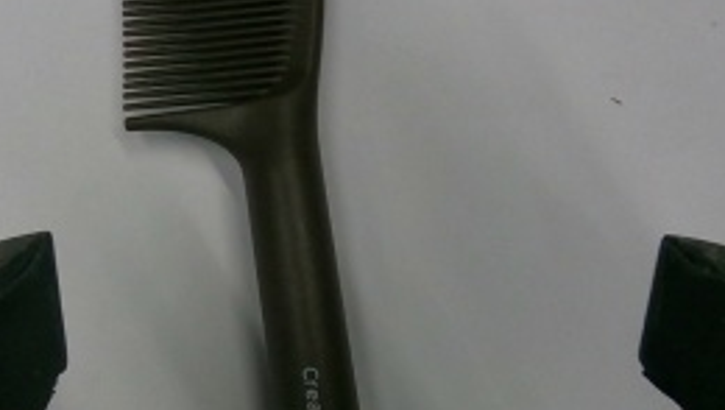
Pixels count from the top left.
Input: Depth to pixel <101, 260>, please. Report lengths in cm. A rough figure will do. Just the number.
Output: 14
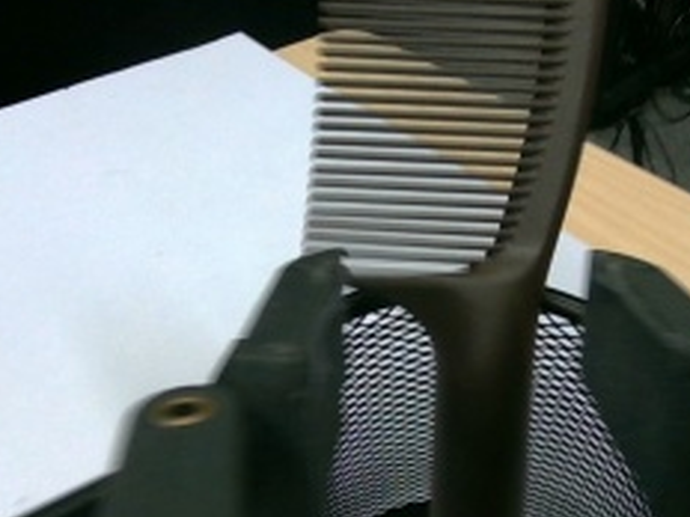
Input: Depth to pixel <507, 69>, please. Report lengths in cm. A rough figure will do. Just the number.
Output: 9
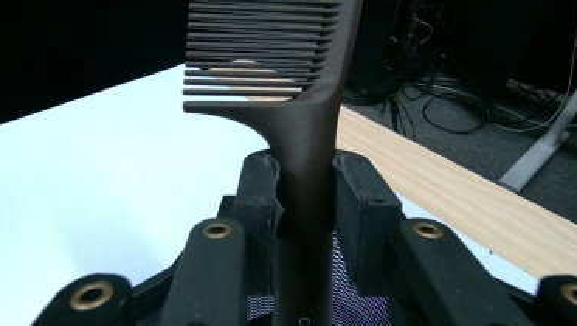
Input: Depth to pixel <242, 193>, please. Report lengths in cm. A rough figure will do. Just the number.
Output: 8
